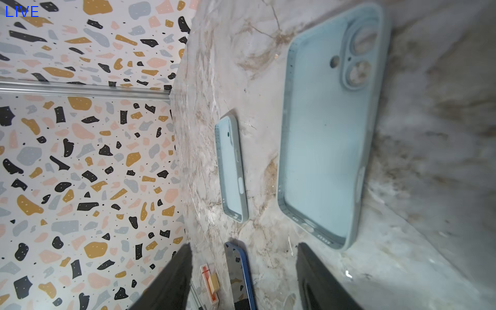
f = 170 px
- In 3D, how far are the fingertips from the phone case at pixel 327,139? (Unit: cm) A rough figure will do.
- 10 cm
